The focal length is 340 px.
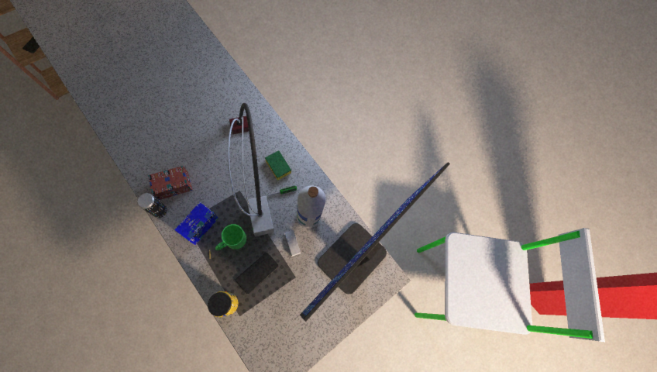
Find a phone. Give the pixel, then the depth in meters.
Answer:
(256, 273), 1.193 meters

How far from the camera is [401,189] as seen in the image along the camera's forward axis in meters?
2.268

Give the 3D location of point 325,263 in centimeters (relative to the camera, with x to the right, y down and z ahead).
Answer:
(-1.2, 27.6, 122.7)

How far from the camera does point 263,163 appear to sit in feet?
4.384

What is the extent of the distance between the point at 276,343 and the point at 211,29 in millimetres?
2288

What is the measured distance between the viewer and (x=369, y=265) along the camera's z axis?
124.0 cm

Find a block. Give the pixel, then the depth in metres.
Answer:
(292, 242), 1.228 metres

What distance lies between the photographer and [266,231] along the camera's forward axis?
120.4 cm

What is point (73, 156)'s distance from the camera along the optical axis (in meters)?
2.116

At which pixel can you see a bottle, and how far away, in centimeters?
(310, 206), 103.5 centimeters

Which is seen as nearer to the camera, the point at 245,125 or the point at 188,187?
the point at 188,187

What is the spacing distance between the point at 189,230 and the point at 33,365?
142.0 cm

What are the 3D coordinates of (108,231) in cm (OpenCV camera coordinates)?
(-128.2, 26.4, 199.4)

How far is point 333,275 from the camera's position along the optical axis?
1.216 m

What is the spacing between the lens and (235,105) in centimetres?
140.6

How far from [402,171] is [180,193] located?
1485mm

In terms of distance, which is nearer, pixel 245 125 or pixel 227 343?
pixel 245 125

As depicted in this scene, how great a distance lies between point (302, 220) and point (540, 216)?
189.0 centimetres

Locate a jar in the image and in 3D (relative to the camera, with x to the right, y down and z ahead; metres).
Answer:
[222,304], at (-0.320, 0.358, 1.037)

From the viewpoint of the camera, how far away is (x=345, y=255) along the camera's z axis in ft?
4.079

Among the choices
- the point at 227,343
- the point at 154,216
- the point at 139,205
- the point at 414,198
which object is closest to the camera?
the point at 414,198
